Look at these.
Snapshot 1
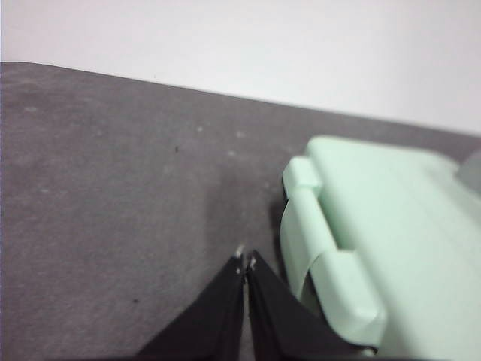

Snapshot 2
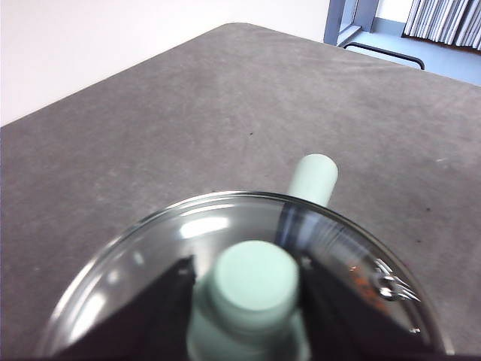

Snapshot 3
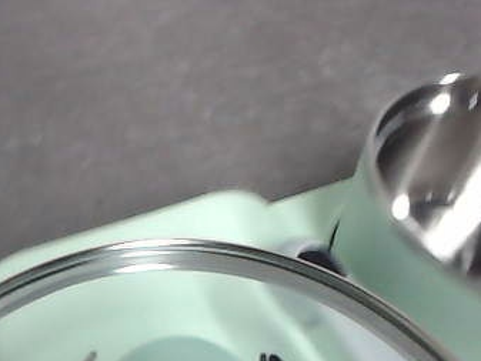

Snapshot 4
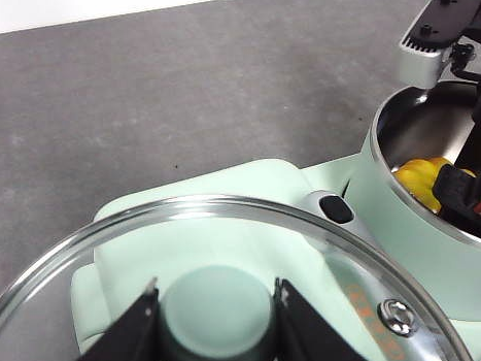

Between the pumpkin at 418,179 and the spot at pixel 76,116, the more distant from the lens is the spot at pixel 76,116.
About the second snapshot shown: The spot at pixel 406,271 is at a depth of 15.6 centimeters.
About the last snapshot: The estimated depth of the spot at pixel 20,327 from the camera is 14.6 centimeters.
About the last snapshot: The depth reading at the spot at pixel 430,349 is 15.0 centimeters.
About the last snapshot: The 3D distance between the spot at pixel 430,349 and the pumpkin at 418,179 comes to 22.3 centimeters.
